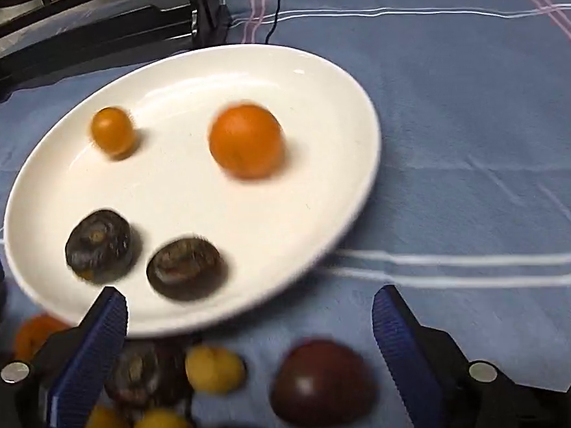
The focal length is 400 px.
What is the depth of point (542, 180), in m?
0.200
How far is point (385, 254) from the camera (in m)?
0.200
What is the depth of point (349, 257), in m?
0.204
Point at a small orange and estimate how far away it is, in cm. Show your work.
Pixel: (247, 145)
Edges: (239, 104), (252, 178)
Span in pixels = sqrt((252 - 239)^2 + (178 - 104)^2) = 75 px
True span: about 4.5 cm
Distance = focal length * true span / span in pixels = 400 * 4.5 / 75 = 24.0 cm
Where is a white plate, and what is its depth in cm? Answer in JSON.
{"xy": [272, 227], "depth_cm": 22.5}
